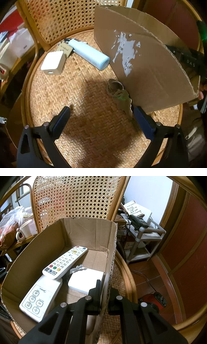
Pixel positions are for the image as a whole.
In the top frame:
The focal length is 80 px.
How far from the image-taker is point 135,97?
0.378 feet

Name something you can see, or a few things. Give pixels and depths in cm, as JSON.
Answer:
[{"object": "keys", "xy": [120, 95], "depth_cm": 13.2}]

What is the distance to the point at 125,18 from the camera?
70mm

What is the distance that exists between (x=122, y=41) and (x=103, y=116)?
0.119 metres

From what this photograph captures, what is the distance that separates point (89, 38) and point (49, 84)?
6.83 inches

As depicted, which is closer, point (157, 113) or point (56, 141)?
point (56, 141)

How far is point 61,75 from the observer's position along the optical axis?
152 millimetres

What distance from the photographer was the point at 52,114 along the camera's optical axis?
118 mm

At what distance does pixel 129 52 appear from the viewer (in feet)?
0.307

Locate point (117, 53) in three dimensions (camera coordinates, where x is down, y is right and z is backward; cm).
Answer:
(-5.1, 2.5, -12.3)

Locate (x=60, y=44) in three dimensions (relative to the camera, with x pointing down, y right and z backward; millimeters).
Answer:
(-107, -112, -170)

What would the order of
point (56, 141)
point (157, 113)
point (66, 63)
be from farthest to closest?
point (66, 63), point (157, 113), point (56, 141)

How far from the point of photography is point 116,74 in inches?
5.98

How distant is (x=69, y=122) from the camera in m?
0.116

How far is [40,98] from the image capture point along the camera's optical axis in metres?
0.128

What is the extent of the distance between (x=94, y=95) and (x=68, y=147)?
0.351 ft

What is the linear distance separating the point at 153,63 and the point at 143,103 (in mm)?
60

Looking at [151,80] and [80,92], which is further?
[80,92]
